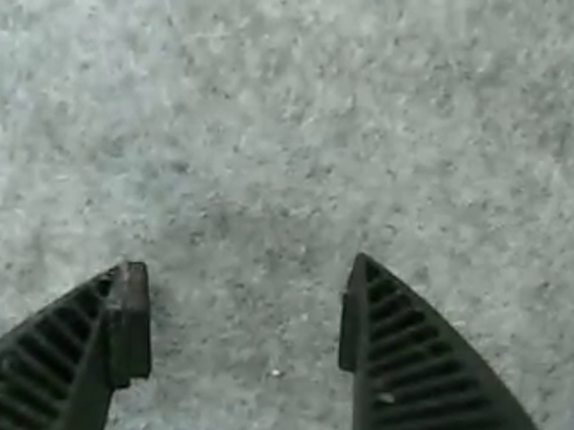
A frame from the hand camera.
Which of these is closer to the viewer: the surface at (406, 372) or the surface at (5, 302)?
surface at (406, 372)
Give me the direct distance from the surface at (55, 213) to the surface at (396, 148). Use centimeters. Digits only.
5.8
Using depth, how far is the surface at (334, 285) from the surface at (406, 372) (centimeters)? Digits only.
3.5
The surface at (5, 302) and the surface at (415, 268): distance (centimeters)? Digits only.
6.9
Where along the depth axis is the surface at (55, 213), counting from the camera (centimeters)? Digits only.
12.3
Estimate depth: the surface at (405, 170). Use centimeters. Digits only.
13.5
Checking: how far is the surface at (334, 285) from my camera right now (centimeters)? Digits only.
13.6
